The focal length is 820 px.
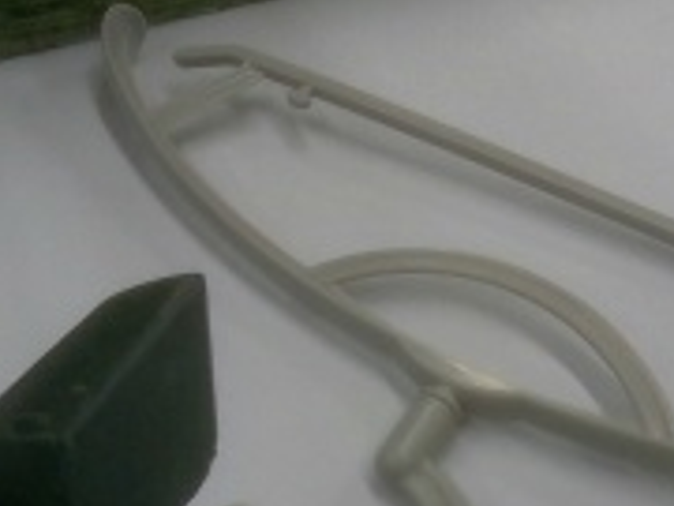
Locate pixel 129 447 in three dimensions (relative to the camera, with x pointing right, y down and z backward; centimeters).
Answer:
(-1.9, 1.8, -7.8)

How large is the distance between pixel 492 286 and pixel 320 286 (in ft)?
0.18

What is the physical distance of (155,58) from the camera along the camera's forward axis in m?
0.37

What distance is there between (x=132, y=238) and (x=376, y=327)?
0.309 feet

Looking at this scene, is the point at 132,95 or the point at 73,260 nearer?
the point at 73,260

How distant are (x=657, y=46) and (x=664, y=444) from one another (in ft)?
0.77

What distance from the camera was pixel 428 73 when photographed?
0.36 m

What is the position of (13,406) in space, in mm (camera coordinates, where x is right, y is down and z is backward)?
(-28, 13, -74)

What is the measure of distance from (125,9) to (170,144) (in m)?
0.10

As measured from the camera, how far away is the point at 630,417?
0.22 meters

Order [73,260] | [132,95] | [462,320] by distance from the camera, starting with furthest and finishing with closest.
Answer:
[132,95]
[73,260]
[462,320]

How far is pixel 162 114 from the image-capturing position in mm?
331

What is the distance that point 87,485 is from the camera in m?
0.07

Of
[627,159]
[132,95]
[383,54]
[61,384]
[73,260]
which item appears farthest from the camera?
[383,54]

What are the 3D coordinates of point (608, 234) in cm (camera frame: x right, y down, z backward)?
(9.5, -0.7, -27.7)

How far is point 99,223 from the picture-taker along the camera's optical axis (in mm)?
290

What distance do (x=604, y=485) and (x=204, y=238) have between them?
0.502ft

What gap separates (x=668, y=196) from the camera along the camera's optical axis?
29.0 cm

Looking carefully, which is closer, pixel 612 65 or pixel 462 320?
pixel 462 320

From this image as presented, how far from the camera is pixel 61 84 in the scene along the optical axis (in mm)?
355

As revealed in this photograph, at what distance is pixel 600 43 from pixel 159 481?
34.6 centimetres

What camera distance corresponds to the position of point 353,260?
268 mm

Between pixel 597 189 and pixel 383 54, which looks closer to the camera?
pixel 597 189
